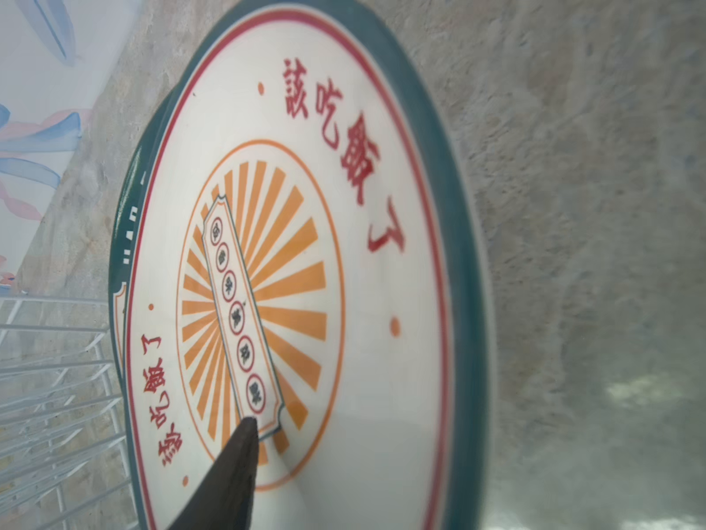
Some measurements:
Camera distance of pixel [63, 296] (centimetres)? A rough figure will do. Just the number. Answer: 29
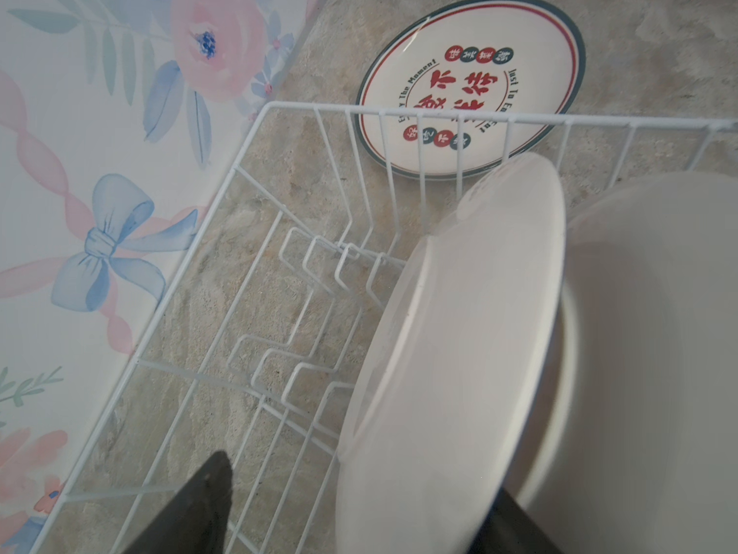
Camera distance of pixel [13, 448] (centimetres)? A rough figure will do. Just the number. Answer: 30
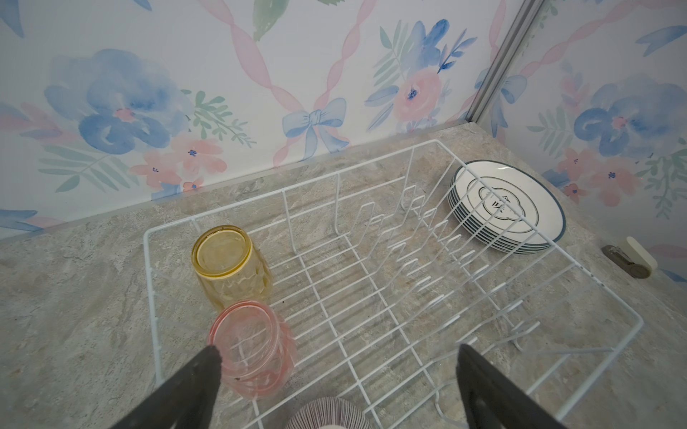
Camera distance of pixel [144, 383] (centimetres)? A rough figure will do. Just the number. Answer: 28
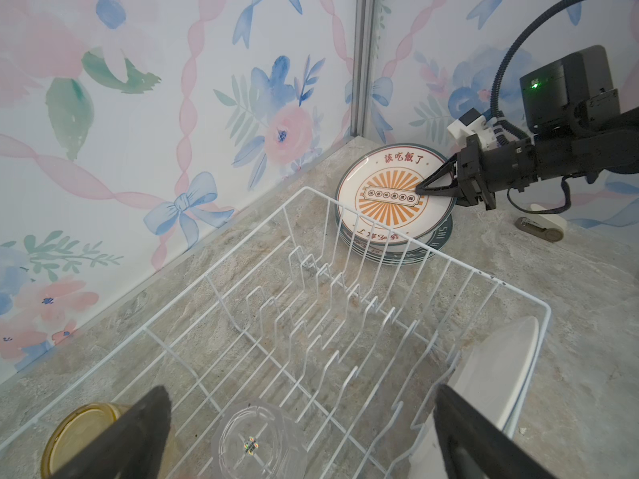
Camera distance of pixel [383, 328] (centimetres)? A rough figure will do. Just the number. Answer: 39
